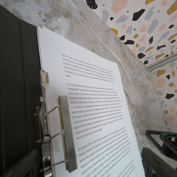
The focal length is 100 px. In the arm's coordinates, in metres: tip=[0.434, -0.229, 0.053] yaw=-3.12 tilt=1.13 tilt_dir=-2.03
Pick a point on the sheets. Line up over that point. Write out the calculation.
Sheets: at (97, 95)
Spot straight below the gripper: (67, 155)
Error right in the image ≈ 0.054 m
Error up in the image ≈ 0.090 m
Image right, in the arm's axes = (cos(yaw), sin(yaw)) = (cos(-3.12), sin(-3.12)) = (-1.000, -0.022)
Image up, in the arm's axes = (-sin(yaw), cos(yaw)) = (0.022, -1.000)
Move = error right × image right + error up × image up = 0.054 × (-1.000, -0.022) + 0.090 × (0.022, -1.000) = (-0.052, -0.091) m
New position = tip + move = (0.434, -0.229) + (-0.052, -0.091) = (0.382, -0.320) m
Distance to move = √((-0.052)² + (-0.091)²) = 0.105 m
Lined up before the move (within 0.02 m)? 0.105 ≥ 0.02, so no
